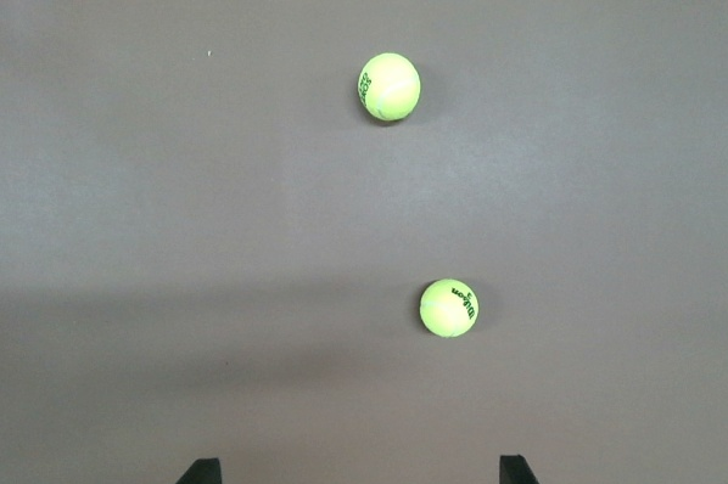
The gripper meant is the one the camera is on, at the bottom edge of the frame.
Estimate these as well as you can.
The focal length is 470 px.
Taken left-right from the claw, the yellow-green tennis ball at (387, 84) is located 1 cm to the right.
